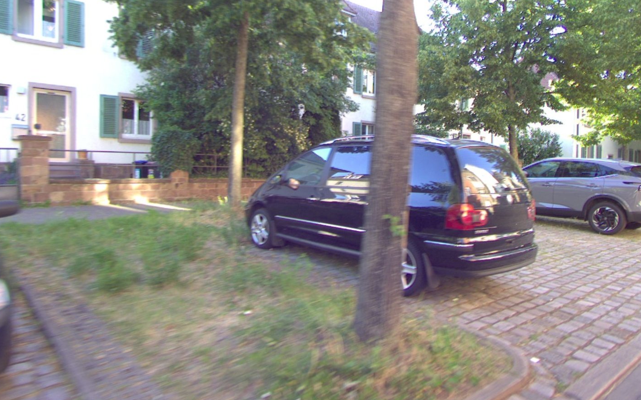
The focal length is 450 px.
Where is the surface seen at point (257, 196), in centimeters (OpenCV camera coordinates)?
(-103, -7, 731)

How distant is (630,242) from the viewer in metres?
8.74

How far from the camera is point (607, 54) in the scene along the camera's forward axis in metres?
12.2

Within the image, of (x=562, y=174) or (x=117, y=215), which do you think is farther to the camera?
(x=562, y=174)

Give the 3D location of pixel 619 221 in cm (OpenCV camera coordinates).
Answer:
(636, 43, 981)

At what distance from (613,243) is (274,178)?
6.52 m

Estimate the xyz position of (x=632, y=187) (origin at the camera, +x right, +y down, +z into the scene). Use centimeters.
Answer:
(652, -25, 962)

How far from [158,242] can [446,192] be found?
4.01 m

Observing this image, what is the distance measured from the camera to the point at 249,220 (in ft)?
24.9

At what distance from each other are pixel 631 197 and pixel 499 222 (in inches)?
268

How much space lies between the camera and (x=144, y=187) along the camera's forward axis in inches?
451

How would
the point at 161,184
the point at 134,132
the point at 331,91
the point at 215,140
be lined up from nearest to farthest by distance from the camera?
the point at 161,184, the point at 215,140, the point at 331,91, the point at 134,132

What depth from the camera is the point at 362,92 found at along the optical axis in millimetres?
22165

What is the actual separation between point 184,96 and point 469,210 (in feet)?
42.3

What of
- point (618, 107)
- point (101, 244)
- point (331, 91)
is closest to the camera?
point (101, 244)

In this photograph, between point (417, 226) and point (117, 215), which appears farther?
point (117, 215)

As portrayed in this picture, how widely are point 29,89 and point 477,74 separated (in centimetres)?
1498

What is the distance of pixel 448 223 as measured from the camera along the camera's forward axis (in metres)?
4.51

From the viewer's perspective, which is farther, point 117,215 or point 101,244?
point 117,215

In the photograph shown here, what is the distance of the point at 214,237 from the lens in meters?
7.28

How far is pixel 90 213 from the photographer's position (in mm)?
9155

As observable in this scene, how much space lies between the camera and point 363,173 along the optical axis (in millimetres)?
5728

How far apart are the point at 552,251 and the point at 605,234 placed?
2908mm
